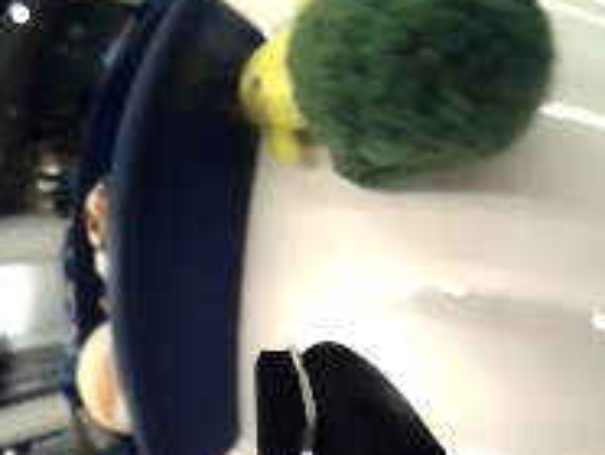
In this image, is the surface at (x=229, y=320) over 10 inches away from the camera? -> no
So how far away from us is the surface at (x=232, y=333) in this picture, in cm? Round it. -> It's roughly 18 centimeters from the lens.
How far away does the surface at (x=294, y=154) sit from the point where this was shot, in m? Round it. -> Roughly 0.15 meters from the viewpoint.
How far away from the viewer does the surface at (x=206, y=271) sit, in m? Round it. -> I'd estimate 0.15 meters.
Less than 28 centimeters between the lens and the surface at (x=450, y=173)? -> yes
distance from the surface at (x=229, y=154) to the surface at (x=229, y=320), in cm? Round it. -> They're about 12 centimeters apart.
